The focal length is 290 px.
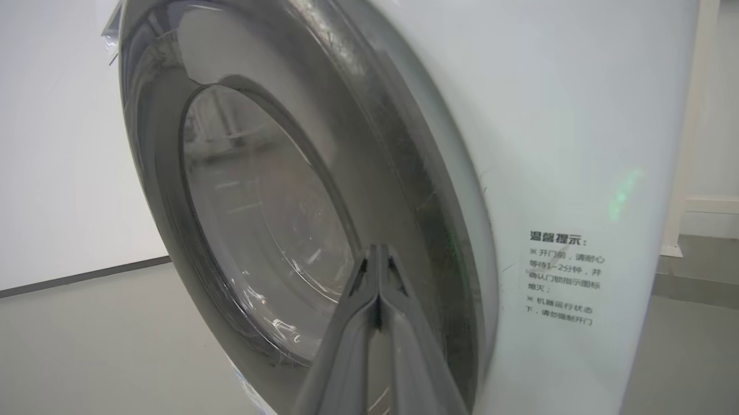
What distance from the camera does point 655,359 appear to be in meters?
0.553

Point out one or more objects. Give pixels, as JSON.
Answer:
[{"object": "door", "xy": [162, 173]}]

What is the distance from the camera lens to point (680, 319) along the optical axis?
614mm

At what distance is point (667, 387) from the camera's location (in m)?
0.498

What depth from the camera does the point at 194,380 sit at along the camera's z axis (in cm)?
73.1

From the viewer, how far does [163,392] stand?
2.274ft

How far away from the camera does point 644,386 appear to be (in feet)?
1.679
